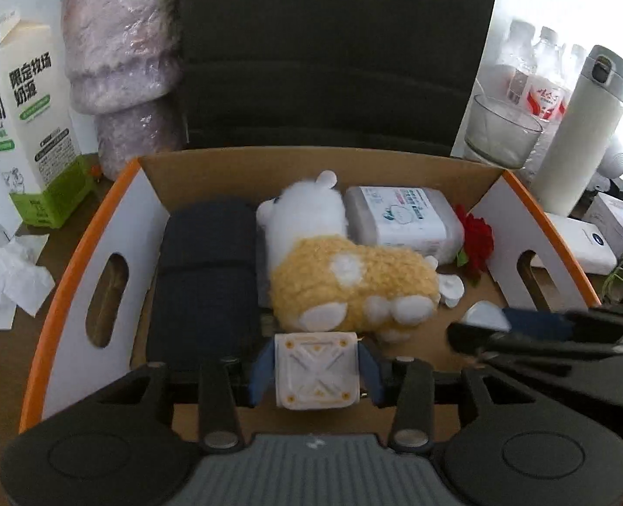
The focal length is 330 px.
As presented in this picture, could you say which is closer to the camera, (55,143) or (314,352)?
(314,352)

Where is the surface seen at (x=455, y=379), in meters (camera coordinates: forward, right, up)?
(0.092, 0.047, -0.041)

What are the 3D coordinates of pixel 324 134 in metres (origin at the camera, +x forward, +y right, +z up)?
(0.278, 0.011, 0.107)

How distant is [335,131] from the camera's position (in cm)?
27.6

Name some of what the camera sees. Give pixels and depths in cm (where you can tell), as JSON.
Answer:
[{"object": "dark folded cloth", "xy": [204, 278], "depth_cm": 19.1}, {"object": "wipes pack", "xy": [404, 218], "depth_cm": 22.6}, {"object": "cream square block", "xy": [317, 372], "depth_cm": 12.9}, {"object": "red fabric flower", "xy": [478, 239], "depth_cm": 23.6}, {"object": "glass bowl", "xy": [504, 131]}, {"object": "wrapped vase", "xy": [121, 70], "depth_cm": 21.3}]

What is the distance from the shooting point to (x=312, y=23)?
0.21 m

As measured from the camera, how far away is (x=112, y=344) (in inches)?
6.50

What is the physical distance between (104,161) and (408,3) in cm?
33.4

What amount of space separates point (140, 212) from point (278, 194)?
11.0cm

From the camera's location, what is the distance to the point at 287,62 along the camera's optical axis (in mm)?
231

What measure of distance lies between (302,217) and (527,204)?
0.613ft

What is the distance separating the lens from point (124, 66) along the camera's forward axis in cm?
21.2

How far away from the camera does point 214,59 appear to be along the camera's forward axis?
0.736ft

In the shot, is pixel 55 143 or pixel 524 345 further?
pixel 55 143

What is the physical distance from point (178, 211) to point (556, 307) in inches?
11.76

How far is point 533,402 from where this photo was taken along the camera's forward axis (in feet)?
0.20

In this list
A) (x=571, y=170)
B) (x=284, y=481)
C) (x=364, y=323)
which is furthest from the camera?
(x=571, y=170)

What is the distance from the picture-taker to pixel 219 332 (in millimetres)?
171
